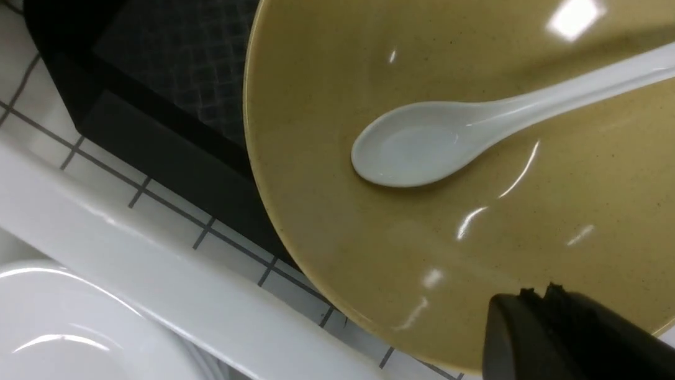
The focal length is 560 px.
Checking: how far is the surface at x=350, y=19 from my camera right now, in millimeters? That's 268 mm.
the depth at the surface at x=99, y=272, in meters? The camera is 0.151 m from the surface at x=99, y=272.
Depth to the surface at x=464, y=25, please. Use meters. Looks like 0.287 m.
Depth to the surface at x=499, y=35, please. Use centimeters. The depth is 28.8 cm.
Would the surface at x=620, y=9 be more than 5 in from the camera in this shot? yes
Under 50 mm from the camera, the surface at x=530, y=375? no
